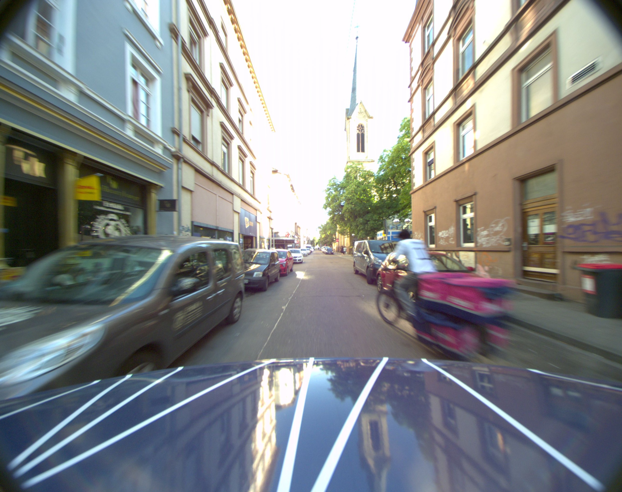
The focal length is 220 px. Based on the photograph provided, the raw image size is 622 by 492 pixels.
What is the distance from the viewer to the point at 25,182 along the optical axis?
4.21 m

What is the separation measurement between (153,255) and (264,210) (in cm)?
2046

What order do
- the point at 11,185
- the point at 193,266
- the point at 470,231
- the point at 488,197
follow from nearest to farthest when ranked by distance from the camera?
the point at 193,266
the point at 11,185
the point at 488,197
the point at 470,231

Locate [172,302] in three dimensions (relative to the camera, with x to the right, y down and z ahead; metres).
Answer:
(-1.58, 0.61, 2.46)

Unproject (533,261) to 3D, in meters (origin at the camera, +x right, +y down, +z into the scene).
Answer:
(6.71, 0.41, 6.63)

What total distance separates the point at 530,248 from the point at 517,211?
122 cm

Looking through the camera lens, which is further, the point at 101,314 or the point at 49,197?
the point at 49,197

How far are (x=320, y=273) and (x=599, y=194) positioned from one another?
11076 mm

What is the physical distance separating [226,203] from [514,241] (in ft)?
43.2

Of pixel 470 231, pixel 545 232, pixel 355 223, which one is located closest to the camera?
pixel 545 232

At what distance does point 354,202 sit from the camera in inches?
943

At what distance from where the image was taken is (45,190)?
4.52 meters

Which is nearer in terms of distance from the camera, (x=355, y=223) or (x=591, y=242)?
(x=591, y=242)

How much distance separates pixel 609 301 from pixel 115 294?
8.90 meters

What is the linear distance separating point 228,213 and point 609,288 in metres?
14.3

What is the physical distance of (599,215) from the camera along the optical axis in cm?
488

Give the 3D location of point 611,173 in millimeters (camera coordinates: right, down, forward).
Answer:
(6429, -1616, 4697)

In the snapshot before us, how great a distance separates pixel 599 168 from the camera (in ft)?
16.0

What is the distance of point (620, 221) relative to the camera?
456 centimetres

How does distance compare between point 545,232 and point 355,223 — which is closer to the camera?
point 545,232

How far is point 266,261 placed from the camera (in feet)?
31.5

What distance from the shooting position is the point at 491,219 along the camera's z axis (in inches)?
314

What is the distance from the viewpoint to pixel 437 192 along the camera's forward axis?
37.7 ft
